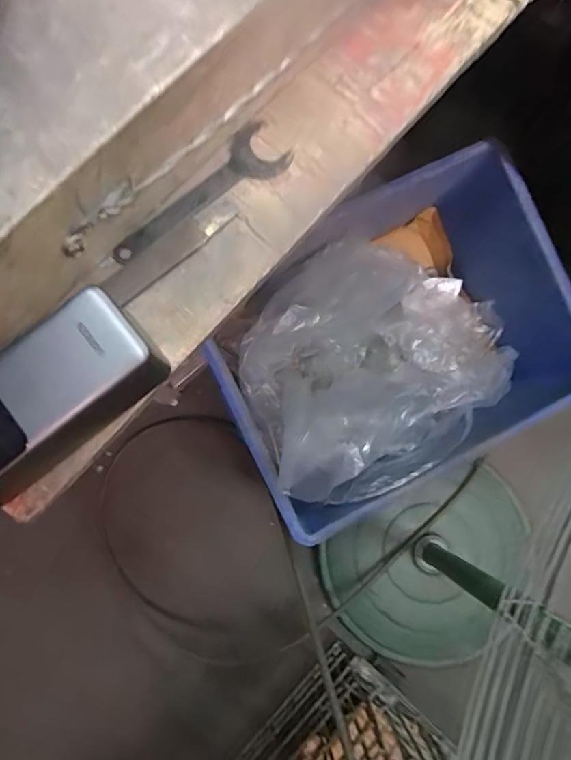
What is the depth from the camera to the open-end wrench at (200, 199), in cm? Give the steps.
Opposite edges: (120, 263), (287, 152)
Actual size across the line of sight ≈ 12.9 cm
Apparent size = √((287 − 120)² + (263 − 152)²) = 201 px
Focal length ≈ 470 px
Distance = focal length × actual size ÷ apparent size = 470 × 12.9 ÷ 201 = 30.2 cm
